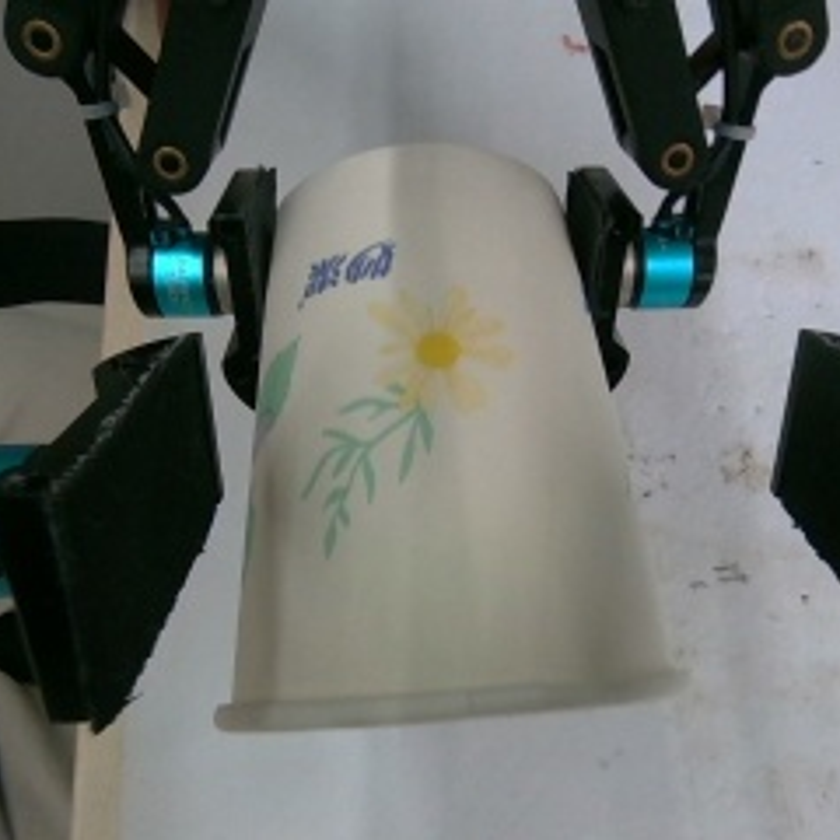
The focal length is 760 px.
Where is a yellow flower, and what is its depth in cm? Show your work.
Location: (446, 337)
Opposite edges: (382, 353), (501, 345)
Size in pixels = √((501 − 382)² + (353 − 345)²) = 119 px
Physical size ≈ 1.6 cm
Distance from the camera = focal length × physical size ÷ size in pixels = 760 × 1.6 ÷ 119 = 10.2 cm
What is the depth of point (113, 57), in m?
0.115
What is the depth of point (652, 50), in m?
0.115
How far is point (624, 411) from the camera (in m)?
0.224
